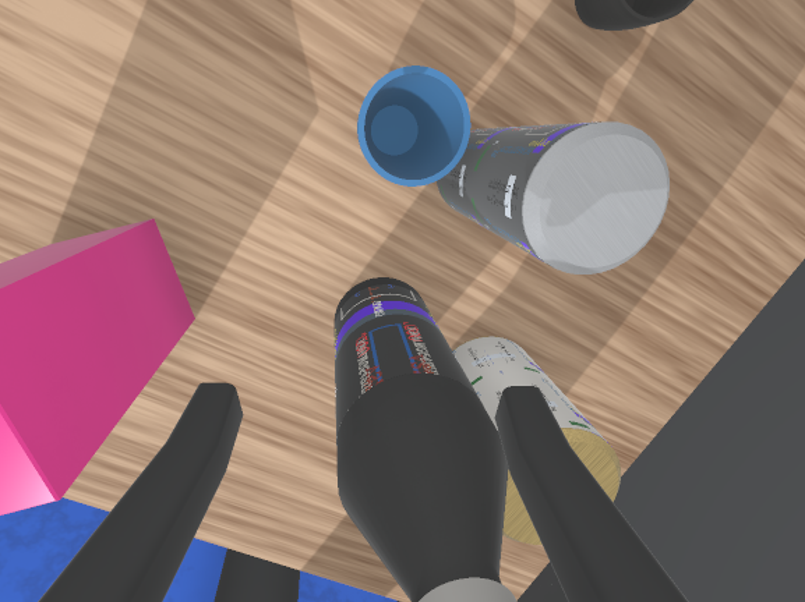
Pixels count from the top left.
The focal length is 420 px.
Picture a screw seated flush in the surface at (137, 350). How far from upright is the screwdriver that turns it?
90°
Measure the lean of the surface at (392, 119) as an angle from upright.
90°
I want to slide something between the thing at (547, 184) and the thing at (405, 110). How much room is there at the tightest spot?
0.6 cm
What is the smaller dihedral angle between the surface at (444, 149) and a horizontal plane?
84°
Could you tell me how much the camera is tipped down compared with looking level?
67°
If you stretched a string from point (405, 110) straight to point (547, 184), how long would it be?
13.6 cm
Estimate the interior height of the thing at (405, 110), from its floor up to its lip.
6.4 cm
